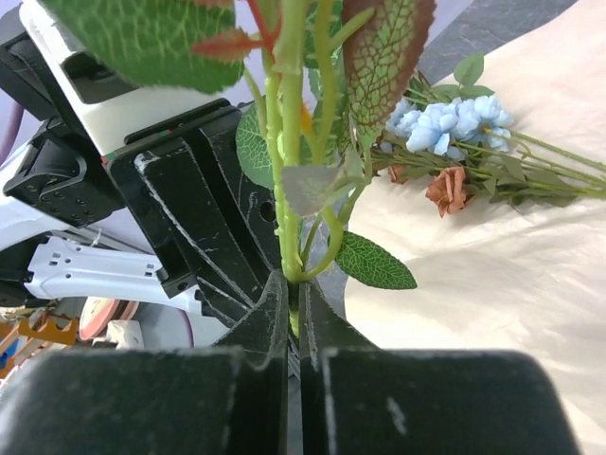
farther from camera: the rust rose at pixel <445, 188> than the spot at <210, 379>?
yep
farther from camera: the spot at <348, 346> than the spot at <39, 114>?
nope
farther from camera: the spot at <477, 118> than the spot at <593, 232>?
yep
